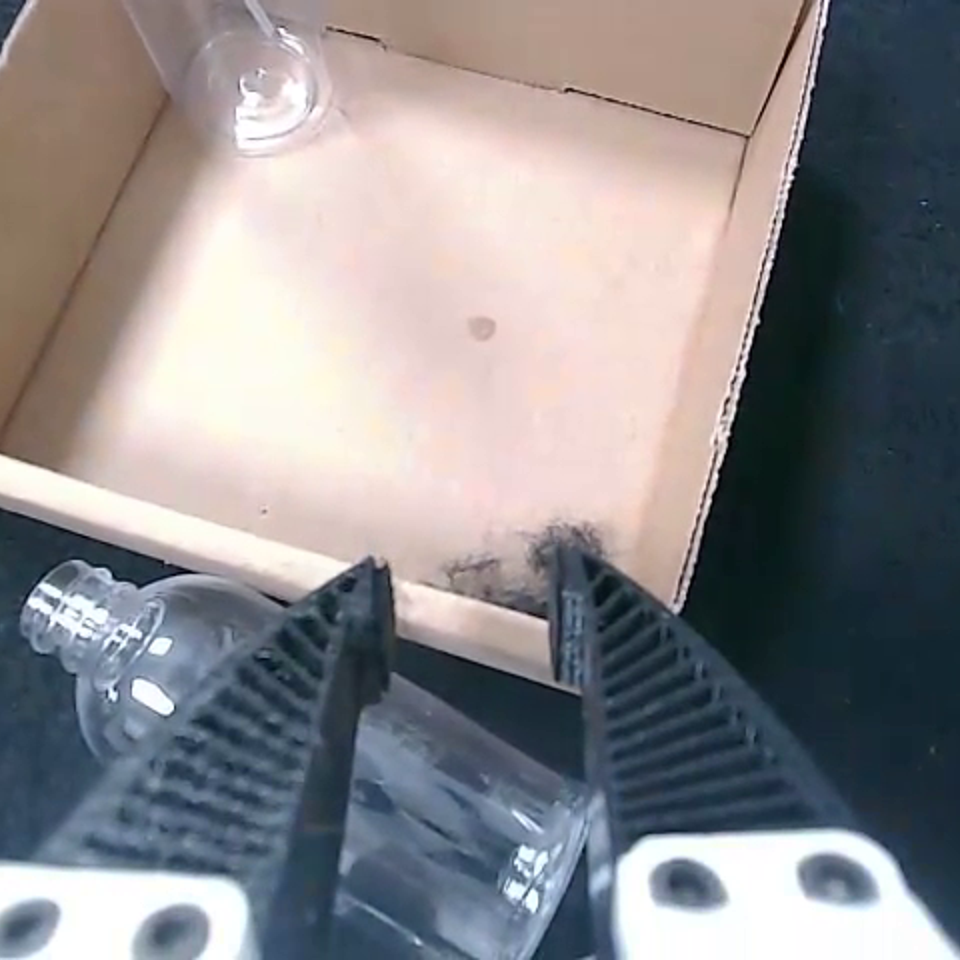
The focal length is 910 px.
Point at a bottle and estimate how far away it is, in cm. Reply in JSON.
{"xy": [241, 65], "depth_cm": 23.8}
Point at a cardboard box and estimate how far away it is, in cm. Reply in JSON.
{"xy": [441, 335], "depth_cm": 21.9}
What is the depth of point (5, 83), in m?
0.187
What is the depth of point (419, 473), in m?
0.209
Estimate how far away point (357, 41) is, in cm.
24.5
